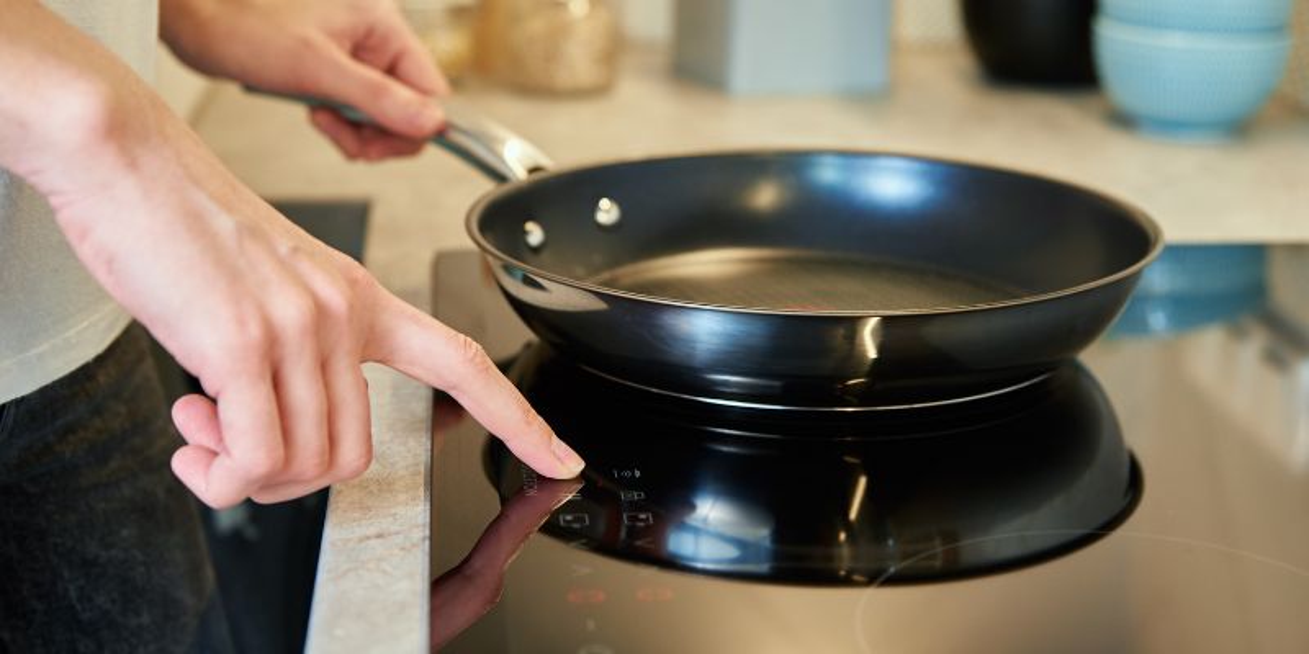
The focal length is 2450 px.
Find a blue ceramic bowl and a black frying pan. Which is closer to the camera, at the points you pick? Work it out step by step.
Blue ceramic bowl: pixel (1187, 76), depth ≈ 141.6 cm
Black frying pan: pixel (804, 272), depth ≈ 112.1 cm
Depths: 112.1 < 141.6
Closer to the camera: black frying pan
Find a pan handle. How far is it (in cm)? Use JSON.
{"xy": [458, 139], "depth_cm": 113.0}
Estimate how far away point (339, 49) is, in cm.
114.7
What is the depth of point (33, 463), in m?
0.99
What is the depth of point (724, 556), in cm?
85.5
